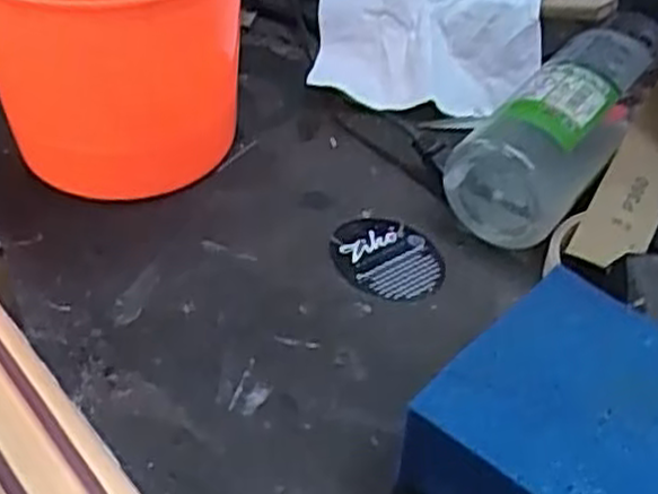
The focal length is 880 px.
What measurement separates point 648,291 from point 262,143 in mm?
250

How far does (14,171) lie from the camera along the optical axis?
0.515 m

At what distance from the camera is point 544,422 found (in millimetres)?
318

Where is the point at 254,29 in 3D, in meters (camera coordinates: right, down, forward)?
(-0.053, -0.154, 0.631)

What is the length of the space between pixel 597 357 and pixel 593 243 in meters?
0.125

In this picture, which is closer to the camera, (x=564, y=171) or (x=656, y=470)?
(x=656, y=470)

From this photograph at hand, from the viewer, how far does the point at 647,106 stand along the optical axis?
47.1 centimetres

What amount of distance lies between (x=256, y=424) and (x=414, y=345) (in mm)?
84

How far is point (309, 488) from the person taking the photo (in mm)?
359

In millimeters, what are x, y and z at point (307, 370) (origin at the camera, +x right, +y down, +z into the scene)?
(-10, 57, 406)

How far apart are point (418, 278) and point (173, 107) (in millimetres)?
151

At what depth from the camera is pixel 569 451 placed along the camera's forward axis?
308 millimetres

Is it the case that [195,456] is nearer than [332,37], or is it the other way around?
[195,456]

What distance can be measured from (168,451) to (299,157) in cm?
21.0

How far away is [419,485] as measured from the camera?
13.73 inches

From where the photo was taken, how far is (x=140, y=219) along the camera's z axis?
48.4 cm

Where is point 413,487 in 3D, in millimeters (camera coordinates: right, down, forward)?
(34, 97, 355)

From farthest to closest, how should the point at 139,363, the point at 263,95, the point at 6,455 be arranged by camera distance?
the point at 263,95
the point at 139,363
the point at 6,455

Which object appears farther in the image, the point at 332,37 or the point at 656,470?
the point at 332,37

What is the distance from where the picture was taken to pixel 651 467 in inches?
11.95

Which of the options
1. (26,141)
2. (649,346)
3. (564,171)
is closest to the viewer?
(649,346)

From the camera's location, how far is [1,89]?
48.2cm

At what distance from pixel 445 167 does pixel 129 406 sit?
20.3cm
